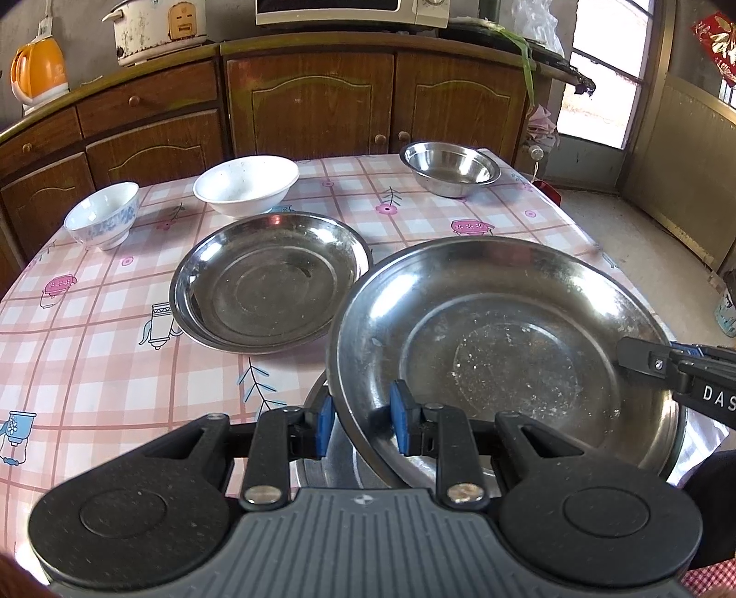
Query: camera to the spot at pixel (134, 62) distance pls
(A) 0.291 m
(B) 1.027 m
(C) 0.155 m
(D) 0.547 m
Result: D
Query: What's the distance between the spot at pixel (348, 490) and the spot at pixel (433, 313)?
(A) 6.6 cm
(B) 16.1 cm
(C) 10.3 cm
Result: B
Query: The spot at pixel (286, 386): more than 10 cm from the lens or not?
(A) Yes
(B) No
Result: A
